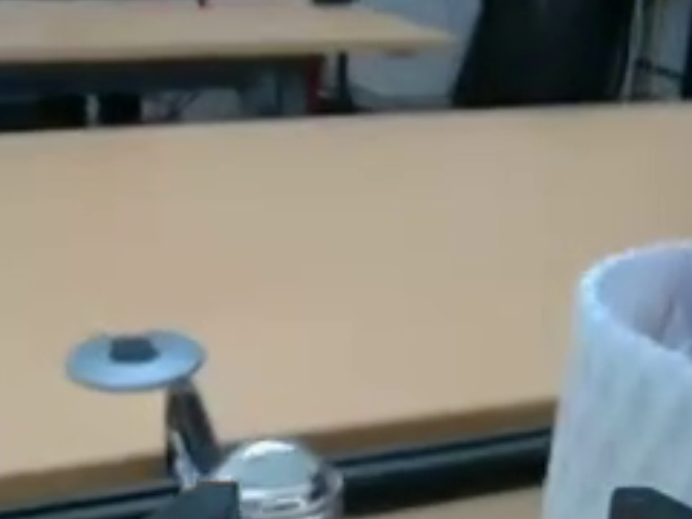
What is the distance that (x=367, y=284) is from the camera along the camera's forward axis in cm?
63.0

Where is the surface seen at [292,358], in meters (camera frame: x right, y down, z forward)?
(-0.030, 0.056, 0.514)

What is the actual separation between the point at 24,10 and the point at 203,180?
235.1 centimetres

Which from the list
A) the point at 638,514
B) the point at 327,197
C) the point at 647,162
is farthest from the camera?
the point at 647,162

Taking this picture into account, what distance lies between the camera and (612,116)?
1215 mm

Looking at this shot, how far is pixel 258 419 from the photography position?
1.469ft

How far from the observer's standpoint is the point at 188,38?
2445mm

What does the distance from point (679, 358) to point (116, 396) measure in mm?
318

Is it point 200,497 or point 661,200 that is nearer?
point 200,497

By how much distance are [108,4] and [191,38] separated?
33.13 inches

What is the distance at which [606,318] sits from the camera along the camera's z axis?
24.3 centimetres

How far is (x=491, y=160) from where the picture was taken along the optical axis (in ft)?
3.215

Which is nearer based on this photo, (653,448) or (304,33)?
(653,448)

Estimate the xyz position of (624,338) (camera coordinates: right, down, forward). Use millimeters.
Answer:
(69, 20, 235)

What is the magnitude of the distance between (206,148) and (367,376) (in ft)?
1.858

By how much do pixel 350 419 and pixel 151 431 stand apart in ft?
0.313

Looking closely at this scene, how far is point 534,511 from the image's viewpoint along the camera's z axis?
0.374m

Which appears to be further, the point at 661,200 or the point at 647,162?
the point at 647,162

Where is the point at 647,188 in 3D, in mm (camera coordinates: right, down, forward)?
(275, -63, 873)

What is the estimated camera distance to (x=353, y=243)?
0.711 m

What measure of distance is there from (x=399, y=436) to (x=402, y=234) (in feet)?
0.974

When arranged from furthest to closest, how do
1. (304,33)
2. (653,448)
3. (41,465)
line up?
(304,33), (41,465), (653,448)

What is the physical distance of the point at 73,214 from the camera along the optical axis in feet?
2.513
